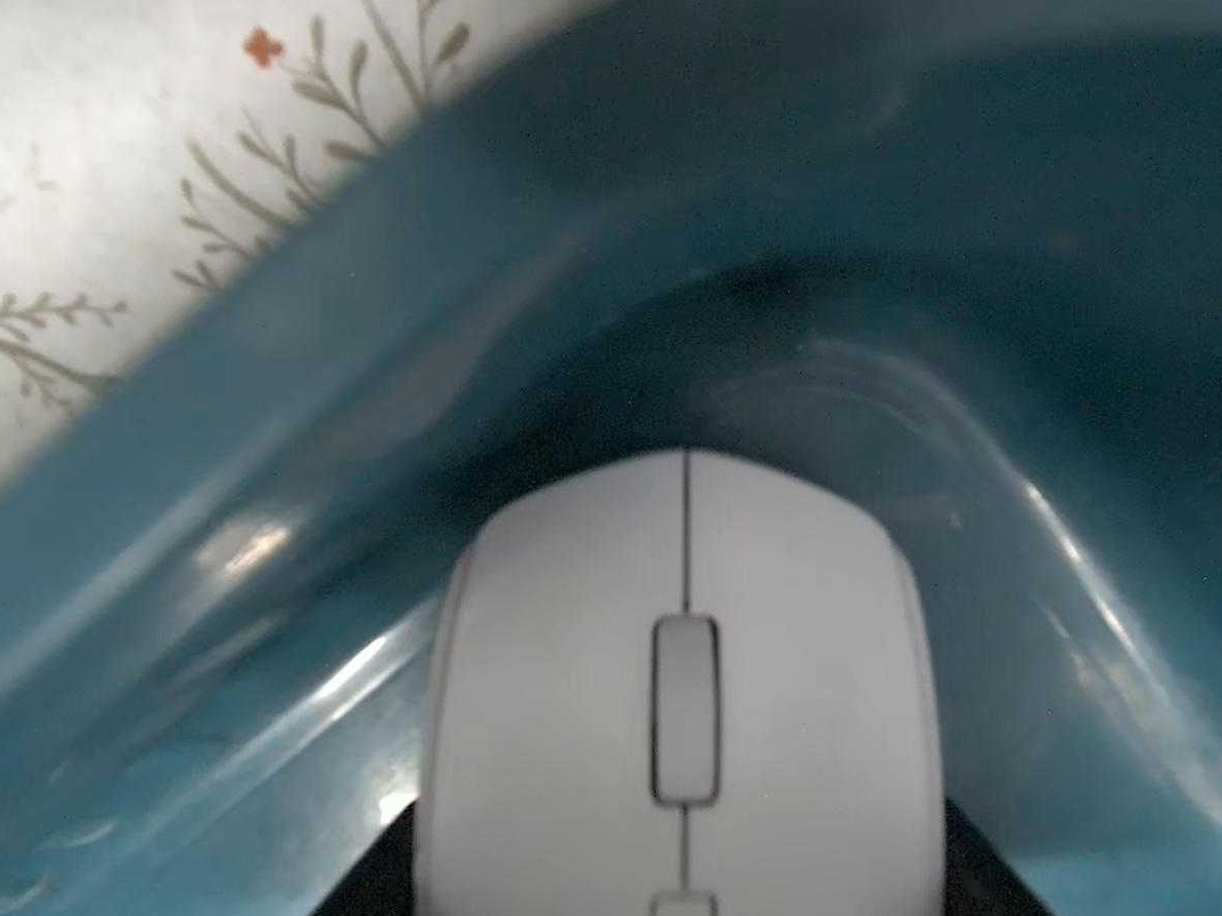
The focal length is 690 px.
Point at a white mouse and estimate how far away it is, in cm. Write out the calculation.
Location: (679, 813)
Edge pixels: (426, 759), (939, 759)
Apparent size = 939 - 426 = 513 px
True size ≈ 5.4 cm
Depth = focal length * true size / apparent size = 690 * 5.4 / 513 = 7.3 cm
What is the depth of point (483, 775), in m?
0.071
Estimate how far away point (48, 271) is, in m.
0.084
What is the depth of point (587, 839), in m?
0.069
